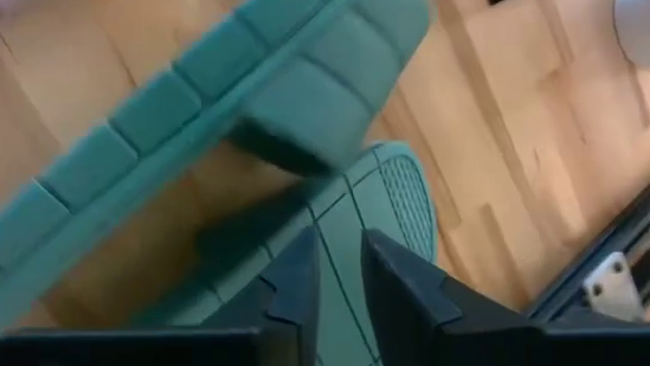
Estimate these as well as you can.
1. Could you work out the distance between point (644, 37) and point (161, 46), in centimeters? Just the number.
38.7
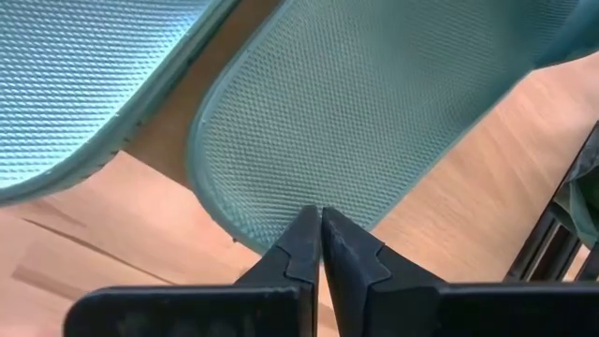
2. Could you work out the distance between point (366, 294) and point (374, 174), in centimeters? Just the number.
6.9
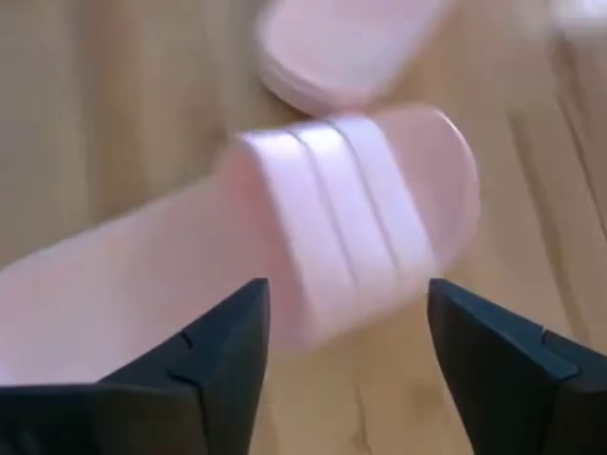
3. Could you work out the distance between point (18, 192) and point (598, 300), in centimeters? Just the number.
33.0
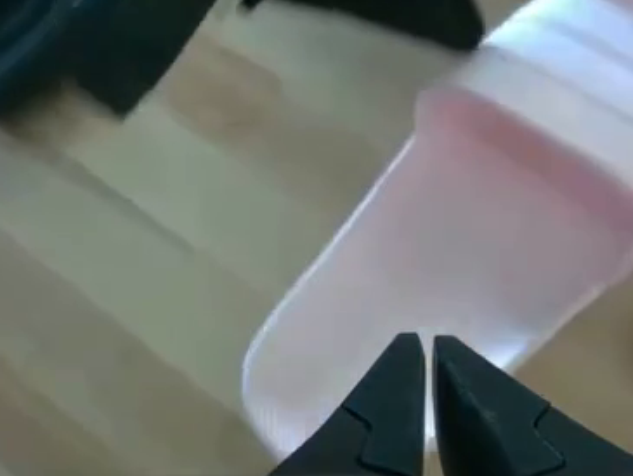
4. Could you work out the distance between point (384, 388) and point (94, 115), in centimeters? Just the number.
26.1
